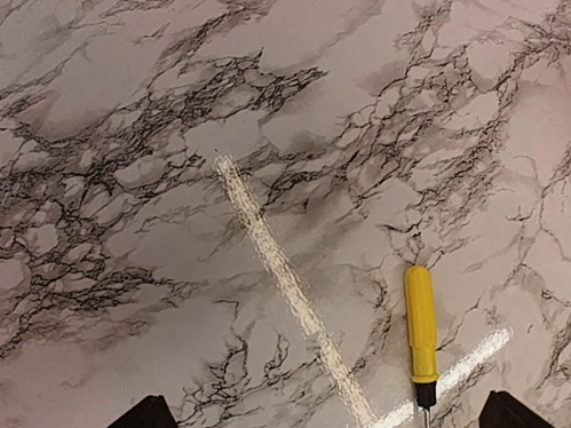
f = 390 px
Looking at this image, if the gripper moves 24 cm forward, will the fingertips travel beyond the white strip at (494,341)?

yep

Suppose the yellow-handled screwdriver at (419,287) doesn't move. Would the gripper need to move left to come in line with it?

nope

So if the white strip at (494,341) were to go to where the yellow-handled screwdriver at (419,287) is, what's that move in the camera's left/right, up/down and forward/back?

6.8 cm left, then 4.8 cm up, then 1.5 cm back

